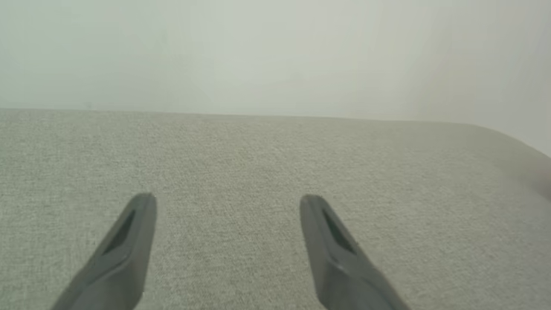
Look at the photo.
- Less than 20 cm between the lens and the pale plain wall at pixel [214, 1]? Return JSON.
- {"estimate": false}
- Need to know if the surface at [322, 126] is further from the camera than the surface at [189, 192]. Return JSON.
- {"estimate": true}
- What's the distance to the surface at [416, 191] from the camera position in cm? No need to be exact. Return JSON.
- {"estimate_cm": 31}
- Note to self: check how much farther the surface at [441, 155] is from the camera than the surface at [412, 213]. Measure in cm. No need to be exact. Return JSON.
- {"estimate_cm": 14}
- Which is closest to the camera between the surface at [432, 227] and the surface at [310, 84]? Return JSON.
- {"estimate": "surface at [432, 227]"}
